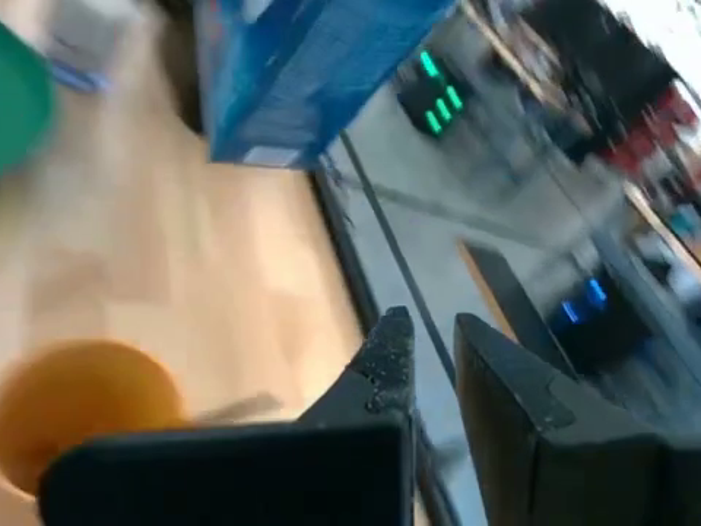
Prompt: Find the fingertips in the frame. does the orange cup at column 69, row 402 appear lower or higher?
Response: In the frame, the orange cup at column 69, row 402 appears lower than the fingertips.

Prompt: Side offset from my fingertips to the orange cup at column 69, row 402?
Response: Estimate: 6.9 inches to the left.

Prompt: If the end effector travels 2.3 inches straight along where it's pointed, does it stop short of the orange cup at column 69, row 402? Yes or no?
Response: yes

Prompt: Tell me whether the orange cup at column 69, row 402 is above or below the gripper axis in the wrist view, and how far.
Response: About 3.8 inches down.

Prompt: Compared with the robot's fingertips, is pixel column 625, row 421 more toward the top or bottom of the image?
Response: Pixel column 625, row 421 is nearer the bottom of the image than the robot's fingertips.

